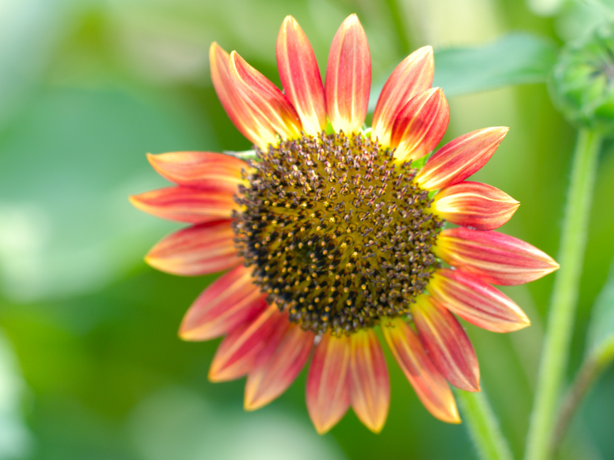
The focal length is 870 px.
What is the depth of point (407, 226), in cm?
21.3
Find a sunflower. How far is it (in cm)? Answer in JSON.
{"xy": [341, 233], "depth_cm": 21.5}
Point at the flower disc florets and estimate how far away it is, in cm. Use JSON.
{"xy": [337, 231], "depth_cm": 21.6}
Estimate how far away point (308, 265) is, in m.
0.220
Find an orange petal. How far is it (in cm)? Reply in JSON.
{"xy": [493, 255], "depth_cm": 20.5}
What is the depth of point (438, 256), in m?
0.217
